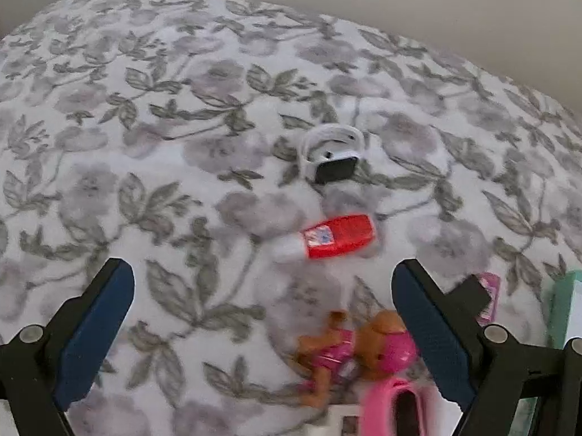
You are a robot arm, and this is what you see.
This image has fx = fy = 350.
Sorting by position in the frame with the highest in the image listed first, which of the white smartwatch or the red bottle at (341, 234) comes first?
The white smartwatch
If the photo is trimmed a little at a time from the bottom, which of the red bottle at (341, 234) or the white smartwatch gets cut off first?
The red bottle
